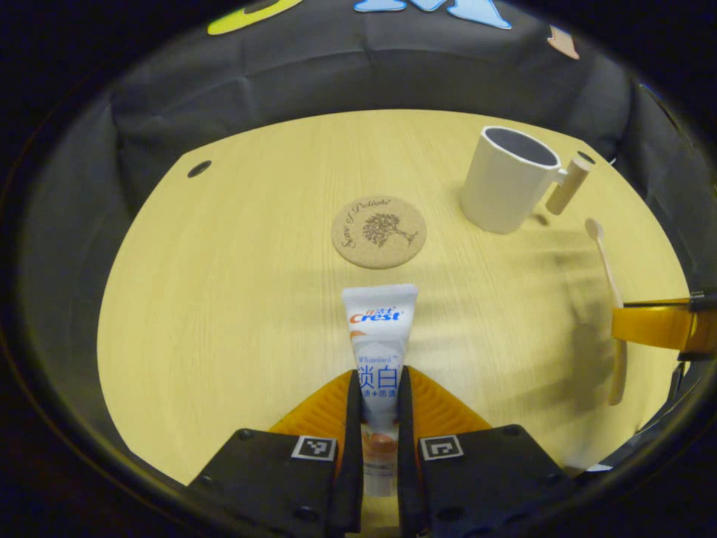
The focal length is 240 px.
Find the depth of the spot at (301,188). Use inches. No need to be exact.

It's about 10 in away.

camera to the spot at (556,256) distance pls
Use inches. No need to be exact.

Close to 8 in.

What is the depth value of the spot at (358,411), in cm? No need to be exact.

Its depth is about 9 cm.

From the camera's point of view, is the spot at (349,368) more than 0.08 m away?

yes

